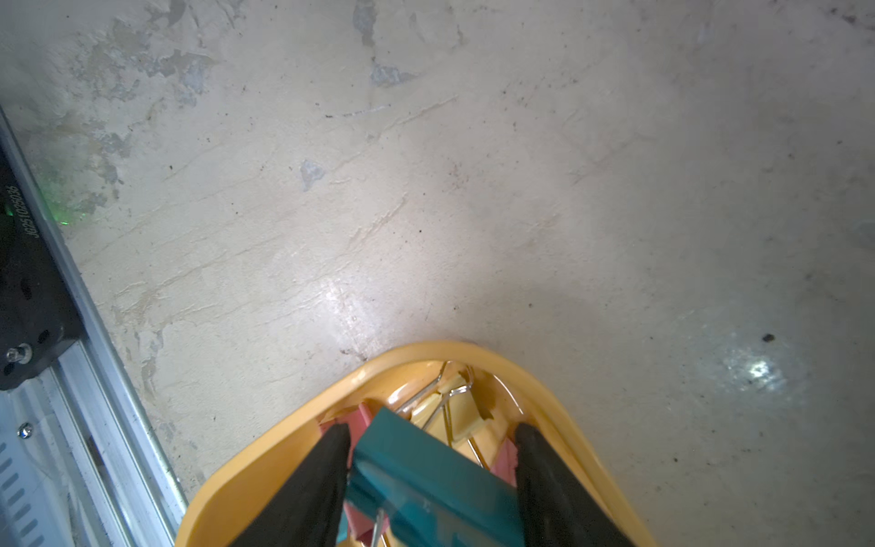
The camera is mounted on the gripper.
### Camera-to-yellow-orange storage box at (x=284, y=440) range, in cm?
It's about 11.2 cm away.

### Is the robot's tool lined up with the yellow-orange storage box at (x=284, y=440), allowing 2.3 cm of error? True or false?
False

